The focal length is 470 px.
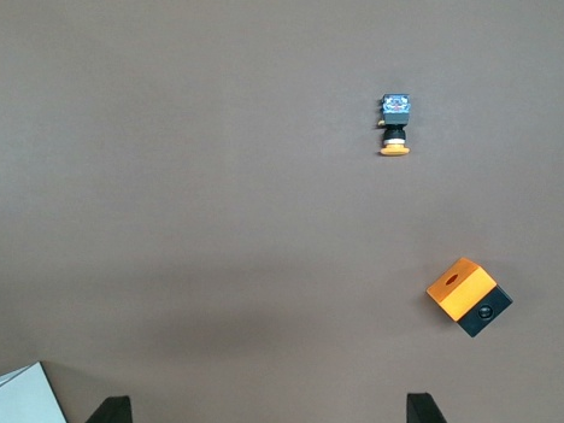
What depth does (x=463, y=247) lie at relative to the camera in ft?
2.141

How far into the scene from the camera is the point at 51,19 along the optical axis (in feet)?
2.200

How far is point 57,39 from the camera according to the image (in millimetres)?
672

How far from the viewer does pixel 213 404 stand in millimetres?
696

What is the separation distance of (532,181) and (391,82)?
241 millimetres

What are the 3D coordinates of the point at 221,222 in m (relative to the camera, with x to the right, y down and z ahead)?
(-0.087, 0.016, 0.675)

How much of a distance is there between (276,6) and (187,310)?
447 mm

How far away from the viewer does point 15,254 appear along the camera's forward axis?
2.296 ft

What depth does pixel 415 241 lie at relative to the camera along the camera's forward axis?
657 millimetres

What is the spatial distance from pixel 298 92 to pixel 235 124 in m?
0.098

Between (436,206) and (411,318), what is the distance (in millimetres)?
166

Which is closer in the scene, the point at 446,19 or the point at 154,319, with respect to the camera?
the point at 446,19

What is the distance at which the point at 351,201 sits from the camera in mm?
659

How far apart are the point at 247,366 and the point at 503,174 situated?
1.515ft

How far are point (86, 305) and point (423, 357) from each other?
1.660 ft

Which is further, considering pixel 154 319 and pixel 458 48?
pixel 154 319

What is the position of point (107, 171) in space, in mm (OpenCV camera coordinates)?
(-249, -56, 681)

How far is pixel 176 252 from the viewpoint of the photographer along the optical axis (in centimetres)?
68.2

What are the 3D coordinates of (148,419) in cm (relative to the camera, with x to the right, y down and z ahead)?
(-20.4, 32.0, 70.5)

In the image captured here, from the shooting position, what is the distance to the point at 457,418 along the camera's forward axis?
672mm
